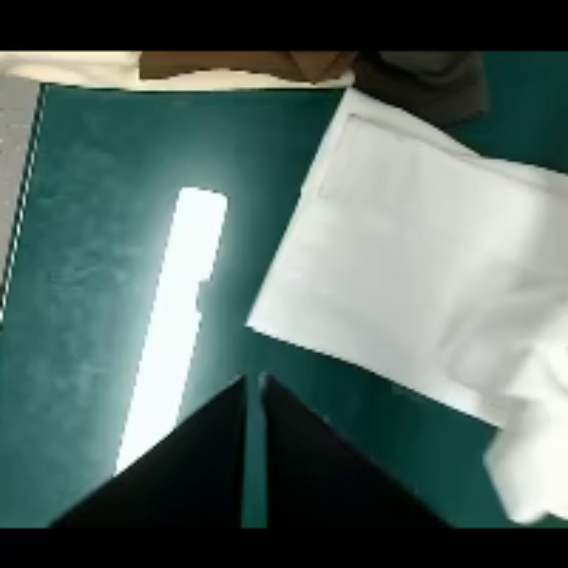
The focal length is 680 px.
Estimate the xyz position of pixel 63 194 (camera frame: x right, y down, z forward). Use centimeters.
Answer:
(-16.3, -6.6, 50.0)

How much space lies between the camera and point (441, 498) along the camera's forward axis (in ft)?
1.643

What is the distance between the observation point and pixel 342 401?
0.499 meters

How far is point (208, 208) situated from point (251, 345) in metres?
0.105

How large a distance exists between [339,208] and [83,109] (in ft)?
0.684

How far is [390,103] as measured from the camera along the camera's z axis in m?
0.486

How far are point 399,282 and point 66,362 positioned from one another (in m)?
0.246

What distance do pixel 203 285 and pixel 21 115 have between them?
18.6 centimetres

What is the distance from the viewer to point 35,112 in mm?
504

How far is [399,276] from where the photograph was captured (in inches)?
17.35

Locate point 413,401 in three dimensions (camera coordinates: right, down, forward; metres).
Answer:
(0.094, 0.086, 0.499)

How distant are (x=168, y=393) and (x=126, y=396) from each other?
1.24 inches

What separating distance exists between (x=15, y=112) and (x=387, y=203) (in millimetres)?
283

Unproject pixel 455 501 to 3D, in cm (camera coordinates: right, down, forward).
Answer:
(12.6, 15.9, 50.1)

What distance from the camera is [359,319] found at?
44.1 centimetres

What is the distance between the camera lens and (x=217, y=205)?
502 millimetres

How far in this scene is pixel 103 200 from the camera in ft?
1.642

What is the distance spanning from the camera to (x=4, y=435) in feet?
1.616
